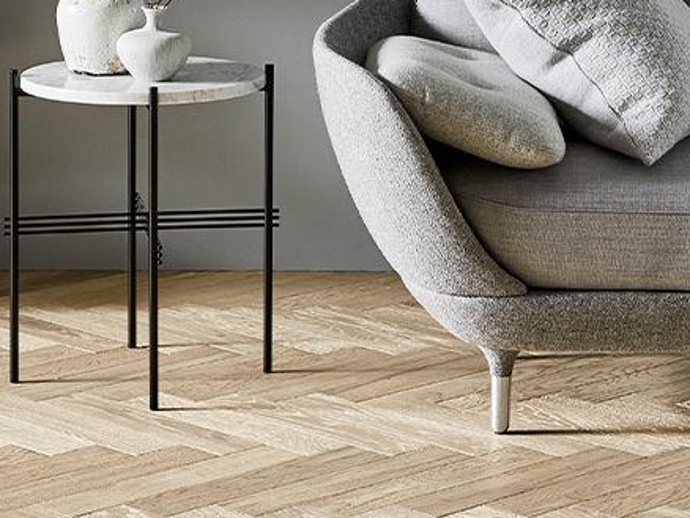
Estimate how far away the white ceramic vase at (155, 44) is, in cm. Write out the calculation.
Edge pixels: (142, 7), (185, 63)
Actual span ≈ 11.9 cm
Span in the image = √((185 - 142)² + (63 - 7)²) = 71 px
Focal length ≈ 1990 px
Depth = focal length · actual span / span in the image = 1990 · 11.9 / 71 = 333.5 cm
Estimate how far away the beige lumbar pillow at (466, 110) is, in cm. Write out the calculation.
Edge pixels: (366, 61), (563, 134)
Actual span ≈ 32.3 cm
Span in the image = √((563 - 366)² + (134 - 61)²) = 210 px
Depth = focal length · actual span / span in the image = 1990 · 32.3 / 210 = 306.1 cm
